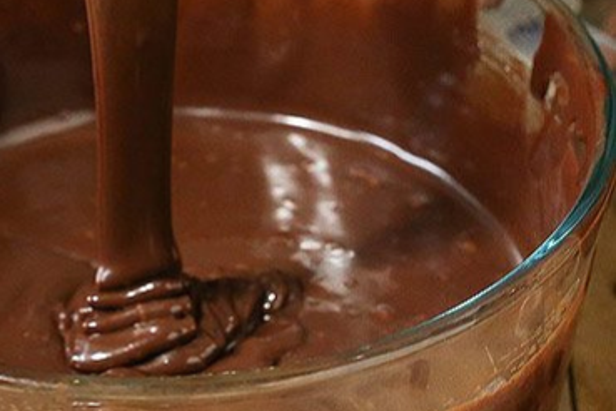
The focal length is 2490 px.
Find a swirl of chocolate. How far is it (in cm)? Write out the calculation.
Pixel: (167, 323)
Edge pixels: (65, 343), (292, 296)
Apparent size = √((292 − 65)² + (343 − 296)²) = 232 px
True size ≈ 5.0 cm
Distance = focal length × true size / apparent size = 2490 × 5.0 / 232 = 53.7 cm
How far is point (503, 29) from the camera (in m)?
0.589
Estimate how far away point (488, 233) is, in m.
0.597
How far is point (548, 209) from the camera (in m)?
0.568
